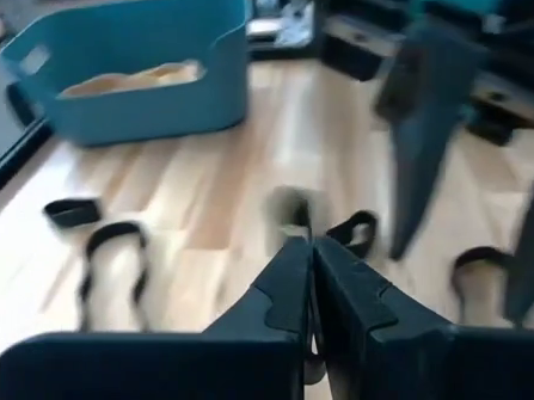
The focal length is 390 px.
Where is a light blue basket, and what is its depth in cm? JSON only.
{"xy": [126, 36], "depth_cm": 54.4}
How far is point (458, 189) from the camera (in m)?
0.360
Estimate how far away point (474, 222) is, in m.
0.328
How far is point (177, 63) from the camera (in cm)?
56.4
